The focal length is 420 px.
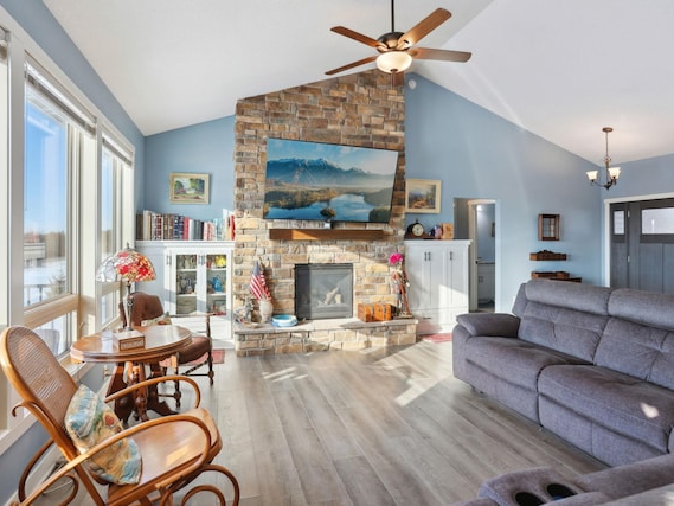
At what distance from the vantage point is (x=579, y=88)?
525cm

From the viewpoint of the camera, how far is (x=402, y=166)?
5.72 meters

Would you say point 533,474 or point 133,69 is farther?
point 133,69

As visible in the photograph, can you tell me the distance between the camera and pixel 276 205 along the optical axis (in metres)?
5.05

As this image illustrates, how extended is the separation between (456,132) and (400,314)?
2.98 metres

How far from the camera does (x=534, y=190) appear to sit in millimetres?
6894

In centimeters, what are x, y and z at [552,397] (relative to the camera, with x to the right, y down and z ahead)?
(138, 92, 270)

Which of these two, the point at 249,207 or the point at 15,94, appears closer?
the point at 15,94

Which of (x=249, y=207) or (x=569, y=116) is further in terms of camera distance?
(x=569, y=116)

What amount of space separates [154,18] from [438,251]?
448 cm

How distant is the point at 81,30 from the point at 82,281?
178cm

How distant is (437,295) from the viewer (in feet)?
19.7

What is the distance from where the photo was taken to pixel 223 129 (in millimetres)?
5461

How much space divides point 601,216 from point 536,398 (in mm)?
5727

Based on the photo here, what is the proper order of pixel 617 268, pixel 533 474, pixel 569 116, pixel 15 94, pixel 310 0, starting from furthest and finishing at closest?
pixel 617 268 → pixel 569 116 → pixel 310 0 → pixel 15 94 → pixel 533 474

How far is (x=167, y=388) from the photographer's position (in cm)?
367

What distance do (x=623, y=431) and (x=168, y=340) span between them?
2.67m

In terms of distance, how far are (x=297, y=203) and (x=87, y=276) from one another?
2.55m

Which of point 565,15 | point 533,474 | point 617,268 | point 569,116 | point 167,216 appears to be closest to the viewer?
point 533,474

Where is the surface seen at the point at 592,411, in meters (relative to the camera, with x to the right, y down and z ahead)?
(1.45, 0.90, 2.41)

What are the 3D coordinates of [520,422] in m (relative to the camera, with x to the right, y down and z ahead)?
(1.32, 1.22, 3.02)

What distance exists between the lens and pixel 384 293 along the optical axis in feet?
18.4

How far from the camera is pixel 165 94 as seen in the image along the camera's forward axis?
13.3 feet
